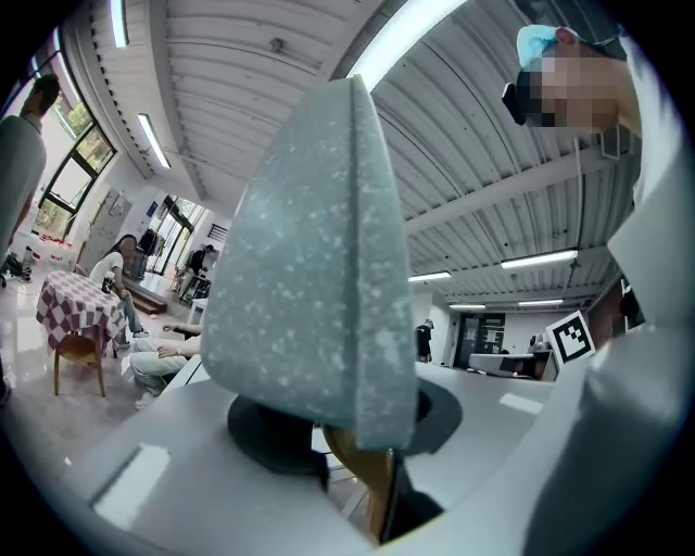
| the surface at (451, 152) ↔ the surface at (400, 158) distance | 58 centimetres |
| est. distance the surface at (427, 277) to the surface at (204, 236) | 622 centimetres |
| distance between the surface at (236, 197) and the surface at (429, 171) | 366 centimetres |
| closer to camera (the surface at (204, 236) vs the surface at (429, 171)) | the surface at (429, 171) |
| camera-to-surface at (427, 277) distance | 362 centimetres |
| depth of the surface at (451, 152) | 134 centimetres |
